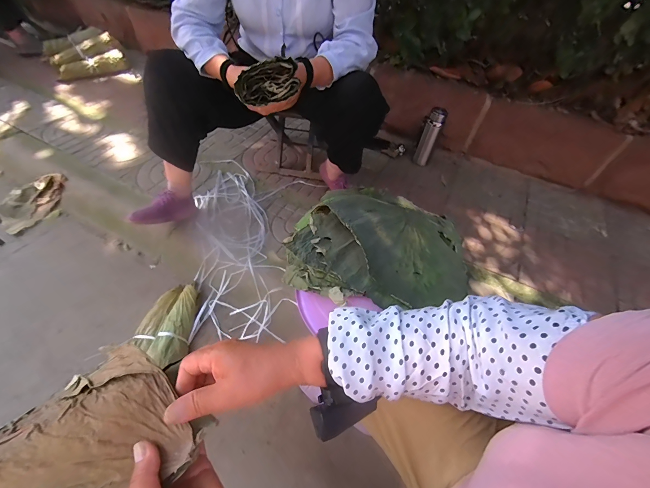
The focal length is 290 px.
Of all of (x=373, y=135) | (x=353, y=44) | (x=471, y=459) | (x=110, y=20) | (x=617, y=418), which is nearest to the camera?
(x=617, y=418)

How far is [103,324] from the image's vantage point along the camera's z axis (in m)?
0.90

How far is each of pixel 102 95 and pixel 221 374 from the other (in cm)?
180.7

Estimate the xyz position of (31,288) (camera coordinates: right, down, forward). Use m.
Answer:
(-0.976, 0.149, 0.963)

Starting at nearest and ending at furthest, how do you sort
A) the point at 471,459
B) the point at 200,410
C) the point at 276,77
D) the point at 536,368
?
the point at 536,368, the point at 200,410, the point at 471,459, the point at 276,77

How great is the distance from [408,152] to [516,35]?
571 mm

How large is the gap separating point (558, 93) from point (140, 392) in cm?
158.5

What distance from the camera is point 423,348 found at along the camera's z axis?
30.7cm

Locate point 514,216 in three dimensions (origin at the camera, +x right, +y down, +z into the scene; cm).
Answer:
(72.6, -10.6, 110.7)

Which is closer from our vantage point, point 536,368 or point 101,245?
point 536,368

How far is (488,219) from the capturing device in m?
1.11

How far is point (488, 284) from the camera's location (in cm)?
94.2

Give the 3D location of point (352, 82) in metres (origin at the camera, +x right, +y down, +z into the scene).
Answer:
(0.073, -0.430, 0.774)

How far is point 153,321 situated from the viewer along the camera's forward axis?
85.0cm

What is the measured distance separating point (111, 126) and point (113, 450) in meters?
1.57

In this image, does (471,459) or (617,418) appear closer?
(617,418)

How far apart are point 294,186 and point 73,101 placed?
4.105 feet

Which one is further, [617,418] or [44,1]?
[44,1]

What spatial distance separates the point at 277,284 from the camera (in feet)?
2.99

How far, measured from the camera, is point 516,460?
0.25m

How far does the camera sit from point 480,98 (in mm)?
1204

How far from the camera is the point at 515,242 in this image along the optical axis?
41.07 inches

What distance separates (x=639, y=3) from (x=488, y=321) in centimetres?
105.2
